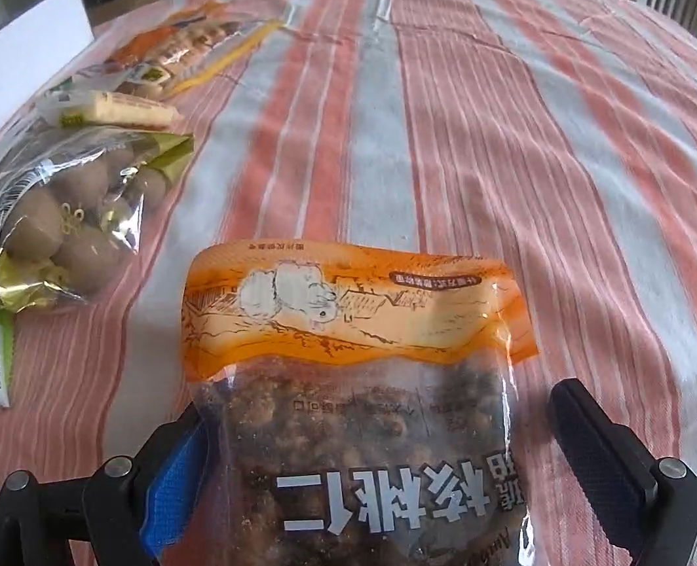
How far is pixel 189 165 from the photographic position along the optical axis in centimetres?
17.2

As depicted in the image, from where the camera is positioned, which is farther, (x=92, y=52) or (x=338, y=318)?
(x=92, y=52)

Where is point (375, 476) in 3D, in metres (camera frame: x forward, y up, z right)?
(0.072, -0.037, 0.004)

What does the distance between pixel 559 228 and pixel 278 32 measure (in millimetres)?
250

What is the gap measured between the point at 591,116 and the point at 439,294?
0.520 ft

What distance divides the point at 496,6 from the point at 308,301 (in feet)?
1.108

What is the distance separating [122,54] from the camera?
255mm

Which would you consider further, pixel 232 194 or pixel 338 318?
pixel 232 194

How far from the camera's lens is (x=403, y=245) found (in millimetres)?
133

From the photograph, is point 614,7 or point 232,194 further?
point 614,7

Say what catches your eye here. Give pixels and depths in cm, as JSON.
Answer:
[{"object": "worktop", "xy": [623, 203], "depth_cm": 13.5}]

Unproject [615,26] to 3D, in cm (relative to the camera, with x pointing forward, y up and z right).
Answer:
(26.6, 24.2, 24.5)

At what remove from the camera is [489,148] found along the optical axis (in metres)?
0.159

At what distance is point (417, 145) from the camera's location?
0.536ft

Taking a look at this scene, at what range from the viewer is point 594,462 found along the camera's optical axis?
0.072m

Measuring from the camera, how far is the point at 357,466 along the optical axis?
7.3cm

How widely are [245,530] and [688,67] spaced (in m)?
0.417

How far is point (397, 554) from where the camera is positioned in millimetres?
63
